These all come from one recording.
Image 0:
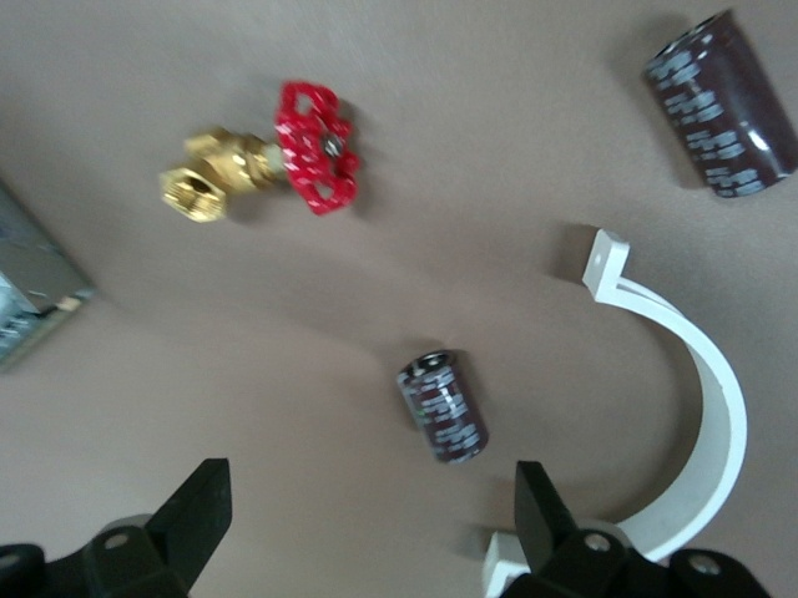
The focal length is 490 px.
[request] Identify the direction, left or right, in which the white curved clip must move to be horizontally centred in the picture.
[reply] Left.
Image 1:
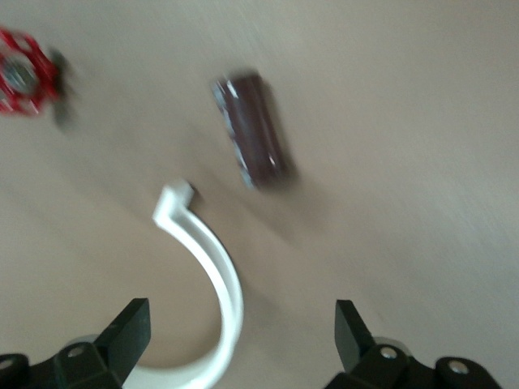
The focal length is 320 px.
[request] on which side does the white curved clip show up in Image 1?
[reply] Left.
